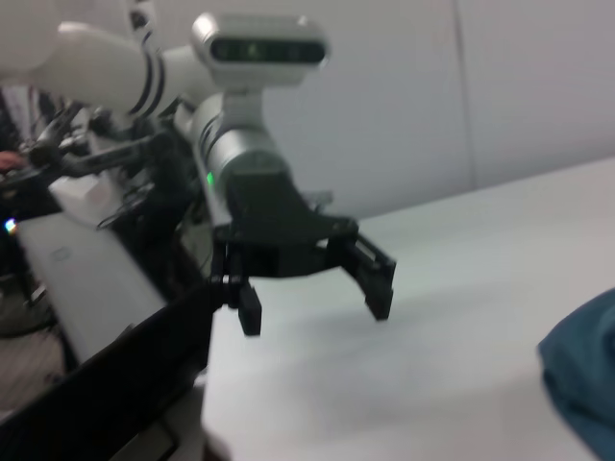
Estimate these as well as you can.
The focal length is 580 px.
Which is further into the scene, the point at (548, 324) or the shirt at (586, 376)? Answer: The point at (548, 324)
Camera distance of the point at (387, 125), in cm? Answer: Approximately 88.8 centimeters
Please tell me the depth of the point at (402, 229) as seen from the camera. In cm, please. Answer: Approximately 75.6 centimeters
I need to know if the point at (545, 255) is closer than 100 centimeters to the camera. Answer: Yes
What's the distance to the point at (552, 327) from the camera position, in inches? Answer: Approximately 18.1 inches
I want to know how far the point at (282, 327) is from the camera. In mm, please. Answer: Approximately 570 millimeters
